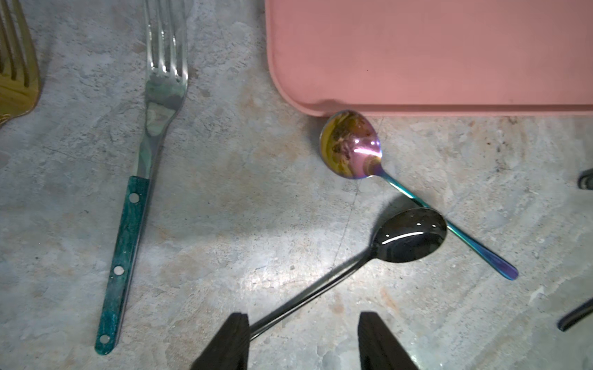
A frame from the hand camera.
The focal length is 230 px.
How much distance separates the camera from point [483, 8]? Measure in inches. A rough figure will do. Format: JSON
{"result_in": 7}
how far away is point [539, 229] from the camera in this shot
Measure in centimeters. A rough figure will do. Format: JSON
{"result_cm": 19}
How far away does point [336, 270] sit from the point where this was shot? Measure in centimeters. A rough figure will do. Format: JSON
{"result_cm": 18}
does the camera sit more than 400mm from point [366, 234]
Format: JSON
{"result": false}
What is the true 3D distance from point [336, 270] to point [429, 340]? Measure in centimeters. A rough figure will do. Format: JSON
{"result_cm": 10}
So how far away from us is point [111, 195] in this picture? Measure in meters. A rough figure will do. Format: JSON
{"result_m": 0.16}
